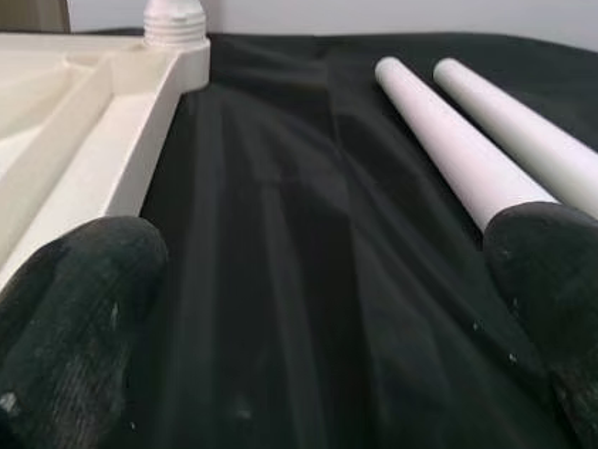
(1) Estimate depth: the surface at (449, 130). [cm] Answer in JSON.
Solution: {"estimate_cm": 35.1}
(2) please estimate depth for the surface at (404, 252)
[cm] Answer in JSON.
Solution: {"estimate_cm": 26.3}
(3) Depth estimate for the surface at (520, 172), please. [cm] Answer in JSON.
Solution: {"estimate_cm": 29.9}
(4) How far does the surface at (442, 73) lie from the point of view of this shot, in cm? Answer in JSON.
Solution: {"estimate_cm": 48.8}
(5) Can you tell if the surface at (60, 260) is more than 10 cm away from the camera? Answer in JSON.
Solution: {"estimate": false}
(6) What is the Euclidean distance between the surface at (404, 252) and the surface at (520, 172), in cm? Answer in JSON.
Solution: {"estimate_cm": 8.5}
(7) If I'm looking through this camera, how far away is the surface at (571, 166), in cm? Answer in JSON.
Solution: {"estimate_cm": 30.4}
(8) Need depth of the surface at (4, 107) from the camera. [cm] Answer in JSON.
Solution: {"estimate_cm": 34.8}
